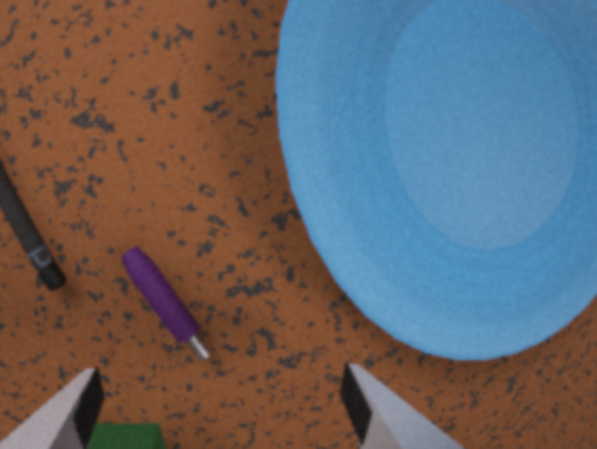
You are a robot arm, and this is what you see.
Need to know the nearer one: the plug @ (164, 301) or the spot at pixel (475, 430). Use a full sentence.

Weighing the plug @ (164, 301) against the spot at pixel (475, 430) for camera distance, the nearer is the plug @ (164, 301).

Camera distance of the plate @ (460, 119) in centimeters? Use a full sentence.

The z-distance from the camera to the plate @ (460, 119) is 12.2 centimeters.

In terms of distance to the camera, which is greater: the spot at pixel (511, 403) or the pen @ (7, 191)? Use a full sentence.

Between the spot at pixel (511, 403) and the pen @ (7, 191), the more distant from the lens is the spot at pixel (511, 403).

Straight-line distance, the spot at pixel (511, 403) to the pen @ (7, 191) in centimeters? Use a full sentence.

The straight-line distance between the spot at pixel (511, 403) and the pen @ (7, 191) is 24.5 centimeters.

